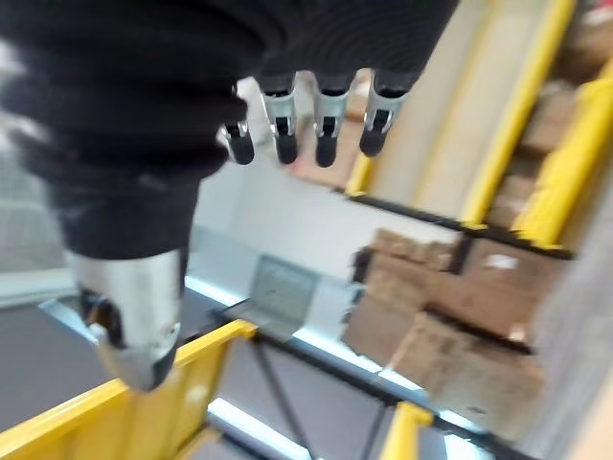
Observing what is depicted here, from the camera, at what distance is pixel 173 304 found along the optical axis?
0.272 feet

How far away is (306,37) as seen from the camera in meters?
0.068

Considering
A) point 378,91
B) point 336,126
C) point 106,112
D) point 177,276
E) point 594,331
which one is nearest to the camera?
point 106,112

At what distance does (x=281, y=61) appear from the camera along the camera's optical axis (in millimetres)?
77

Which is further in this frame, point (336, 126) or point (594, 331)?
point (594, 331)

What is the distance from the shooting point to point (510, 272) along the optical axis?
1.372 m

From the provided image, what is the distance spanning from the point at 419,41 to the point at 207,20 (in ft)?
0.183

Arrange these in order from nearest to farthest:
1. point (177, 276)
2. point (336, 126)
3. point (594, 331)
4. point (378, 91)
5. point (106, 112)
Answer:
1. point (106, 112)
2. point (177, 276)
3. point (378, 91)
4. point (336, 126)
5. point (594, 331)

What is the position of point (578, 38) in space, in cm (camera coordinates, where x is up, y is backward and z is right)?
(102.9, -145.0, 143.0)

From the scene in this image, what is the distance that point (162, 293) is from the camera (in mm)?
77

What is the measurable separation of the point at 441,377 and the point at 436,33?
1.559m

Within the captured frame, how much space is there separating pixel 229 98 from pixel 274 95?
0.116 meters

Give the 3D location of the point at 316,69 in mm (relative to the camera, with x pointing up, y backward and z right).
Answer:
(48, -82, 7)

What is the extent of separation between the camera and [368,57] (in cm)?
7.9

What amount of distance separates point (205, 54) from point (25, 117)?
34 mm

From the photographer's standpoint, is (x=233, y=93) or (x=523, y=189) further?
(x=523, y=189)

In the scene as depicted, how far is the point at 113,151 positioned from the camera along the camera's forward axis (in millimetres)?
53

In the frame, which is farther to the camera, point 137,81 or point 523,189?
point 523,189

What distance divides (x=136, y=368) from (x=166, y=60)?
79 millimetres

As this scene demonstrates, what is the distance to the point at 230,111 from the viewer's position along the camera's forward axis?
0.212 feet

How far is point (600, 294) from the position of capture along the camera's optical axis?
1317 millimetres

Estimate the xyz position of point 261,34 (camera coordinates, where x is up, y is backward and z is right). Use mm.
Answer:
(40, -58, -6)
